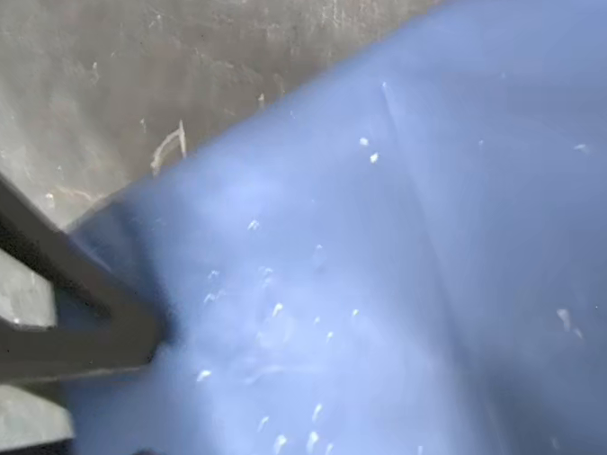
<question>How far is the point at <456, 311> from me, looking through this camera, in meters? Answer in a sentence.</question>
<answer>The point at <456, 311> sits 0.145 m from the camera.</answer>
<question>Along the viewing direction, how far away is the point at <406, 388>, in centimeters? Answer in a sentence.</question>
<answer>The camera sees the point at <406, 388> at a depth of 14.8 cm.</answer>
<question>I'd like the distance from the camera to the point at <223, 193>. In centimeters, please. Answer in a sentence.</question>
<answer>Along the camera's viewing axis, the point at <223, 193> is 18.7 cm out.</answer>
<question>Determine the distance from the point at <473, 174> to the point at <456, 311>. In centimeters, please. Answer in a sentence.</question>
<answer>Between the point at <473, 174> and the point at <456, 311>, the distance is 3.2 cm.</answer>
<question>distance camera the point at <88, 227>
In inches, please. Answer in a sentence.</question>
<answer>In camera coordinates, the point at <88, 227> has a depth of 8.4 in.</answer>
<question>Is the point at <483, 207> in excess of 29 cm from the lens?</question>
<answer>no</answer>
